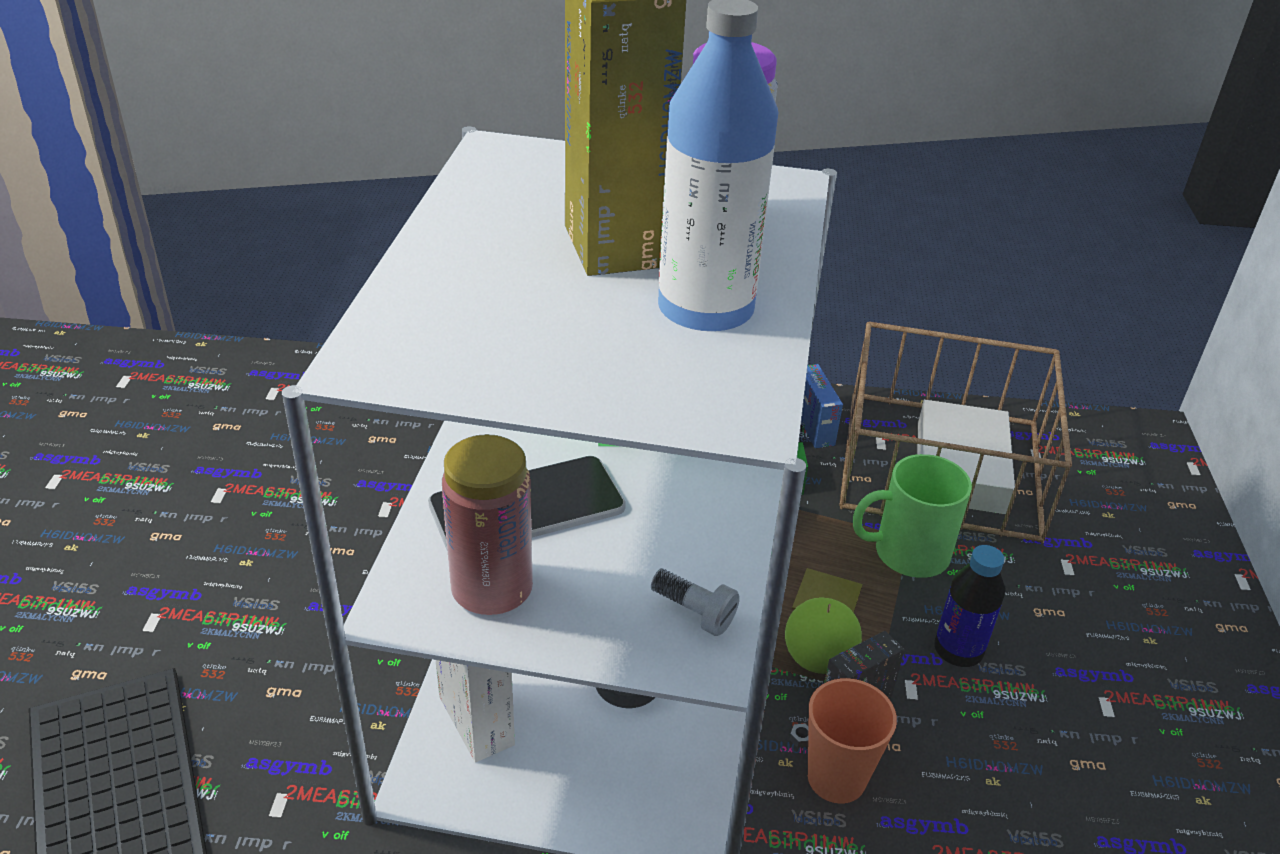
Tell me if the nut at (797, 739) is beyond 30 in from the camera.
Yes

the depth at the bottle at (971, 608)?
Approximately 45.3 in

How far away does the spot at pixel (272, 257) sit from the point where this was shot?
Approximately 126.7 in

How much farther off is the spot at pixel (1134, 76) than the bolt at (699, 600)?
Approximately 121.0 in

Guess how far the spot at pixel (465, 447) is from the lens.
Approximately 33.8 in

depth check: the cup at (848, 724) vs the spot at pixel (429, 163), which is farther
The spot at pixel (429, 163)

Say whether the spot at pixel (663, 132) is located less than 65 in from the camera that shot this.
Yes

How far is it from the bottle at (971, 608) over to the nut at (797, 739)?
Approximately 8.4 in

